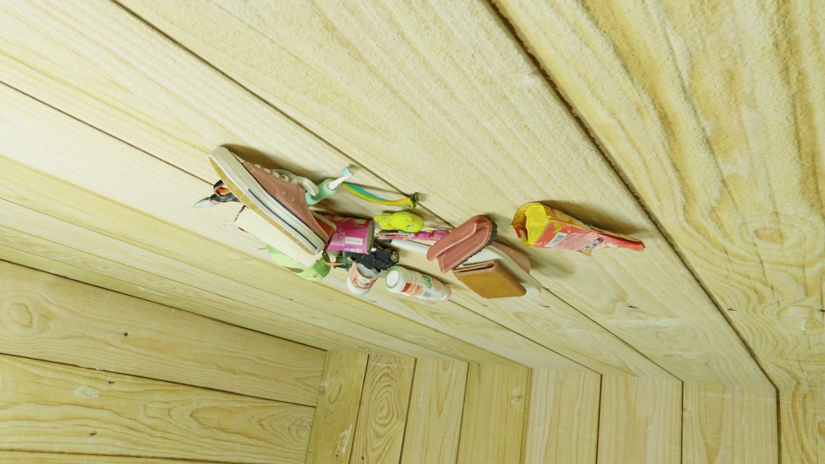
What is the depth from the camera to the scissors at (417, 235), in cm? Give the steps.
Opposite edges: (376, 235), (449, 233)
Actual span across the line of sight ≈ 13.9 cm
Span in the image = √((449 - 376)² + (235 - 233)²) = 73 px
Focal length ≈ 590 px
Depth = focal length · actual span / span in the image = 590 · 13.9 / 73 = 112.3 cm
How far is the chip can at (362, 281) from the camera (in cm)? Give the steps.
Opposite edges: (352, 264), (382, 274)
Actual span across the line of sight ≈ 7.8 cm
Span in the image = √((382 - 352)² + (274 - 264)²) = 32 px
Depth = focal length · actual span / span in the image = 590 · 7.8 / 32 = 143.8 cm
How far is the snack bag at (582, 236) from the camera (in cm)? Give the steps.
Opposite edges: (521, 205), (641, 250)
Actual span across the line of sight ≈ 21.5 cm
Span in the image = √((641 - 521)² + (250 - 205)²) = 128 px
Depth = focal length · actual span / span in the image = 590 · 21.5 / 128 = 99.1 cm
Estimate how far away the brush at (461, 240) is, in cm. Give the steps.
Opposite edges: (430, 260), (490, 219)
Actual span across the line of sight ≈ 13.2 cm
Span in the image = √((490 - 430)² + (260 - 219)²) = 73 px
Depth = focal length · actual span / span in the image = 590 · 13.2 / 73 = 106.7 cm
